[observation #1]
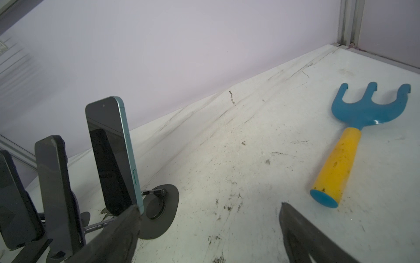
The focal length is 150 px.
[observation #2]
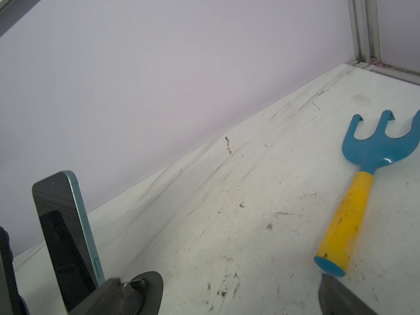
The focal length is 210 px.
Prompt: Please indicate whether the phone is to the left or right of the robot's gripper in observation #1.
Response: left

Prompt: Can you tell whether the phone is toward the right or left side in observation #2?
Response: left

